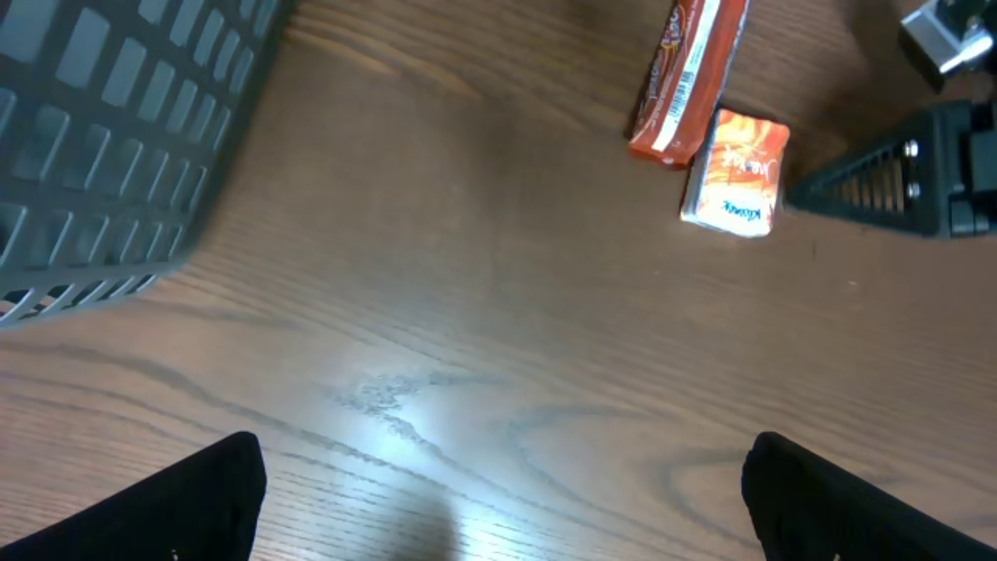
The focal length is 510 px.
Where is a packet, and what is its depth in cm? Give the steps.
Location: (732, 194)
Opposite edges: (723, 229), (751, 118)
Size in the image = sqrt((751 - 723)^2 + (229 - 118)^2) = 114 px
Physical size ≈ 7.5 cm
Depth = focal length * physical size / size in the image = 510 * 7.5 / 114 = 33.6 cm
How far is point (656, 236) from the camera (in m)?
0.357
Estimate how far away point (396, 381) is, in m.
0.349
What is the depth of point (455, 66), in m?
0.346
